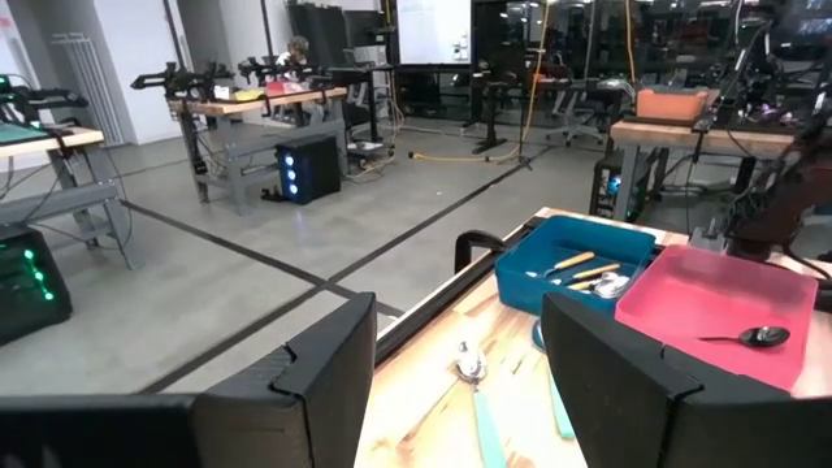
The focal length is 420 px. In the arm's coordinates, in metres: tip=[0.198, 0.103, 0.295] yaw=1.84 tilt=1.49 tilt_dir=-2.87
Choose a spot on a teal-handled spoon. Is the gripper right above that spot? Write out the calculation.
Teal-handled spoon: at (469, 359)
Going straight down, the gripper lands: below the picture
Error right in the picture: about 0.045 m
Error up in the picture: about 0.326 m
Picture right, in the arm's axes = (cos(yaw), sin(yaw)) = (cos(1.84), sin(1.84)) = (-0.266, 0.964)
Picture up, in the arm's axes = (-sin(yaw), cos(yaw)) = (-0.964, -0.266)
Move = error right * picture right + error up * picture up = 0.045 * (-0.266, 0.964) + 0.326 * (-0.964, -0.266) = (-0.326, -0.043) m
Goal = tip + move = (0.198, 0.103) + (-0.326, -0.043) = (-0.128, 0.060) m
Distance to move = sqrt((-0.326)^2 + (-0.043)^2) = 0.329 m
Lined up (within 0.02 m)? 0.329 >= 0.02, so no
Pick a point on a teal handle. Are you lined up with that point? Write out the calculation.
Teal handle: at (486, 428)
Going straight down, the gripper lands: below the picture
Error right in the picture: about 0.053 m
Error up in the picture: about 0.225 m
Picture right, in the arm's axes = (cos(yaw), sin(yaw)) = (cos(1.84), sin(1.84)) = (-0.266, 0.964)
Picture up, in the arm's axes = (-sin(yaw), cos(yaw)) = (-0.964, -0.266)
Move = error right * picture right + error up * picture up = 0.053 * (-0.266, 0.964) + 0.225 * (-0.964, -0.266) = (-0.231, -0.009) m
Goal = tip + move = (0.198, 0.103) + (-0.231, -0.009) = (-0.033, 0.094) m
Distance to move = sqrt((-0.231)^2 + (-0.009)^2) = 0.231 m
Lined up (within 0.02 m)? 0.231 >= 0.02, so no
